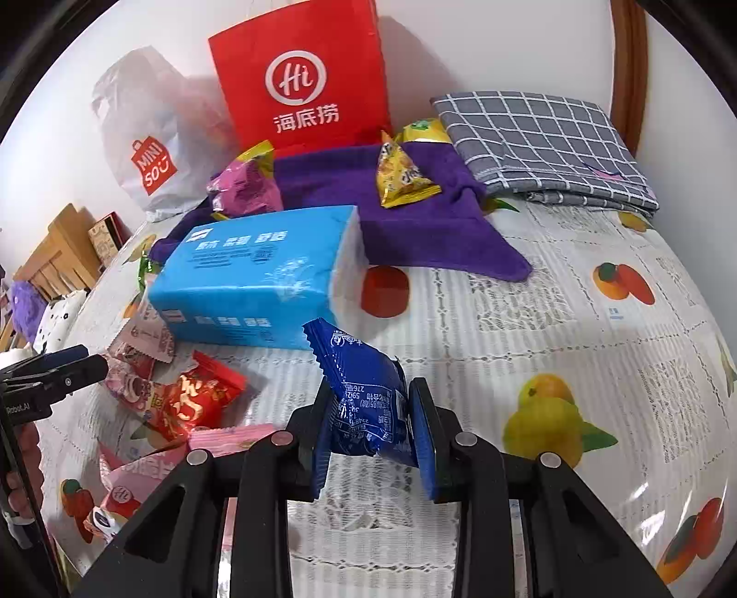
Pixel 453,546 and the folded grey checked cloth at 543,142: which is further from the camera?
(A) the folded grey checked cloth at 543,142 (B) pixel 453,546
(A) the folded grey checked cloth at 543,142
Depth to the purple towel at 414,230, please.
(A) 116 mm (B) 204 mm
(B) 204 mm
Give the depth of pixel 578,378 relative to the camera.
(A) 218 mm (B) 143 mm (C) 504 mm (D) 331 mm
(B) 143 mm
Which of pixel 213,387 or pixel 319,358 is the shorter distance from the camera?
(A) pixel 319,358 (B) pixel 213,387
(A) pixel 319,358
Distance, the folded grey checked cloth at 543,142 to the dark blue snack packet at 364,390?
(A) 419 mm (B) 212 mm
(A) 419 mm
How far is the dark blue snack packet at 364,390 from where the picture was taken?
(A) 30 mm (B) 54 mm (C) 95 mm
(C) 95 mm
